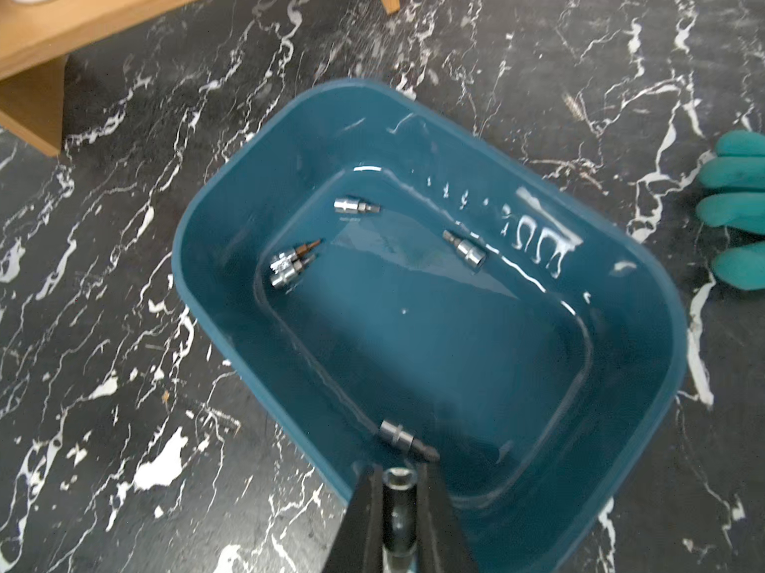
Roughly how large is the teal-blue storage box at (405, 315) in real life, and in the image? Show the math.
Actual size: about 24.9 cm
Edges: (205, 186), (634, 462)
Size in the image = sqrt((634 - 205)^2 + (462 - 186)^2) = 510 px
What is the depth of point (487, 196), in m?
0.200
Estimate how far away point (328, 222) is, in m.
0.251
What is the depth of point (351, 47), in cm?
31.5
